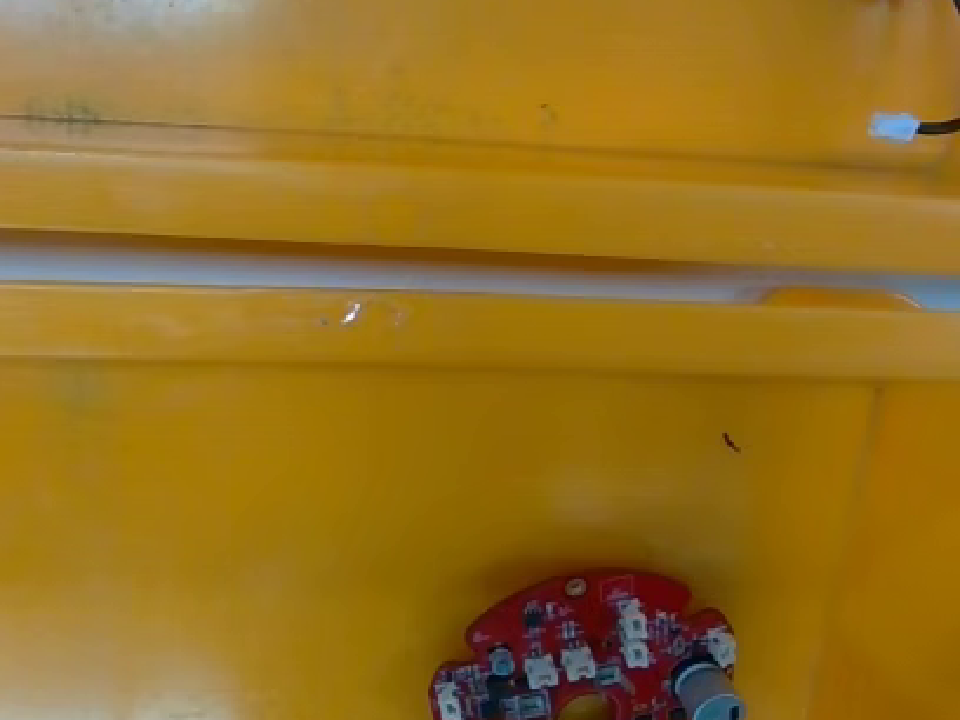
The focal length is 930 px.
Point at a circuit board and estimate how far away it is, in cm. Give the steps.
Position in the image: (620, 648)
Edges: (434, 716), (734, 656)
Apparent size = sqrt((734 - 434)^2 + (716 - 656)^2) = 306 px
Real size: about 8.9 cm
Depth = focal length * real size / apparent size = 930 * 8.9 / 306 = 27.0 cm
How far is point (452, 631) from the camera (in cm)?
27.5
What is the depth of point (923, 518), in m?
0.248
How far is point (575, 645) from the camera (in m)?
0.264
